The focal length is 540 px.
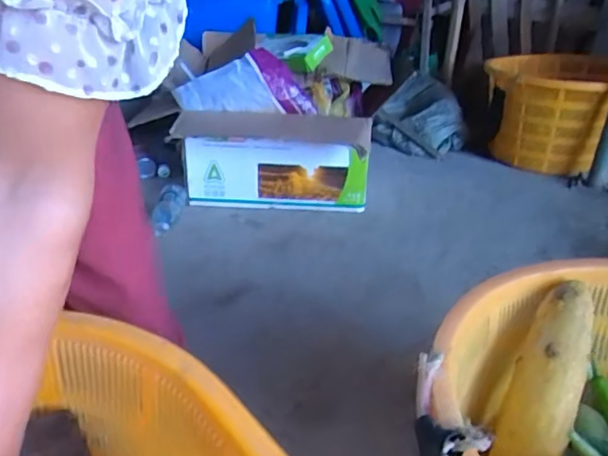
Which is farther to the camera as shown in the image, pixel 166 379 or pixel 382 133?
pixel 382 133

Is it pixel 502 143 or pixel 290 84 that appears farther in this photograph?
pixel 502 143

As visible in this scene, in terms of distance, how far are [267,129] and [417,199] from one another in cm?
55.6

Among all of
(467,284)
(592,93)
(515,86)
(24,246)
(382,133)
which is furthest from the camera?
(382,133)

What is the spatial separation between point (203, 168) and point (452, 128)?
0.86 meters

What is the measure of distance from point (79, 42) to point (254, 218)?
1.05m

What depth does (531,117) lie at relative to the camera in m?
1.55

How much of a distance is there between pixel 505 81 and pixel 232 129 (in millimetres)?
939

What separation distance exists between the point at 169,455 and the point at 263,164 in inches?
36.13

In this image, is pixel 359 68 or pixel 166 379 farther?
pixel 359 68

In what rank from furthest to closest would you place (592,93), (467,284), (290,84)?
(592,93) > (290,84) > (467,284)

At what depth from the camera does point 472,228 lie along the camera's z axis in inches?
54.43

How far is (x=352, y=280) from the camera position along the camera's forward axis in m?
1.18

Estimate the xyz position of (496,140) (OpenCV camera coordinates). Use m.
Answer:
(0.590, -0.269, 1.652)

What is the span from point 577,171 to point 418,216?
1.649ft

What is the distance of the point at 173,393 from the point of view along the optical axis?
41.4cm

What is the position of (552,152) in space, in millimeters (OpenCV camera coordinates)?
(707, -213, 1532)

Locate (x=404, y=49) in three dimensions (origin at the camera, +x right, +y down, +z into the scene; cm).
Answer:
(35.7, -63.4, 191.7)

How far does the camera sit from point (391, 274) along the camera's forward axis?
3.864 feet

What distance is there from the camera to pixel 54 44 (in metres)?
0.25

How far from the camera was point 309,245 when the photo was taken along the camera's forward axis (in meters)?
1.27

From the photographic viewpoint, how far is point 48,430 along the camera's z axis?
18.04 inches

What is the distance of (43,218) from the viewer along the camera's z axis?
32.6 centimetres
